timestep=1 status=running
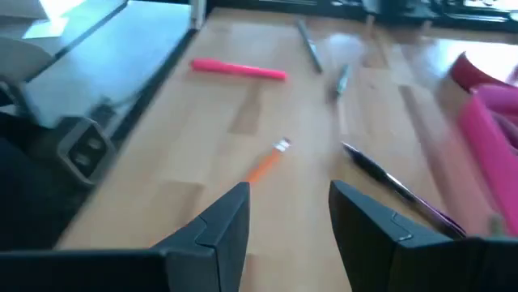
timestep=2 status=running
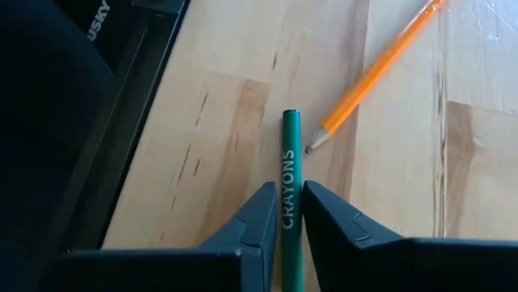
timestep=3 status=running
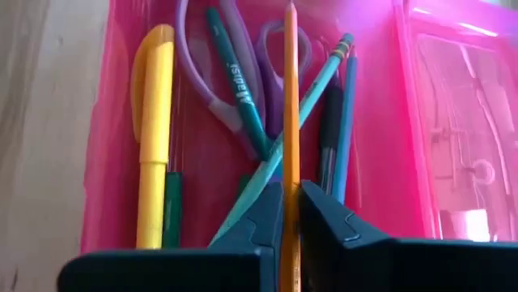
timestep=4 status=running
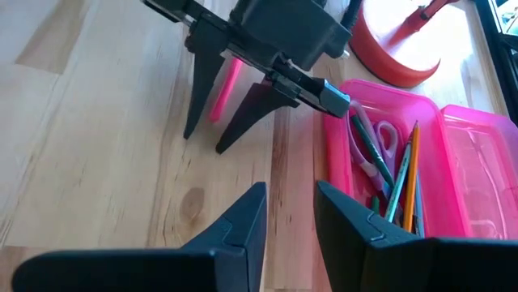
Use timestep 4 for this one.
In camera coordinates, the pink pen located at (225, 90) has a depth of 24.4 cm.
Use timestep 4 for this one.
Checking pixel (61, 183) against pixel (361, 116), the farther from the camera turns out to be pixel (361, 116).
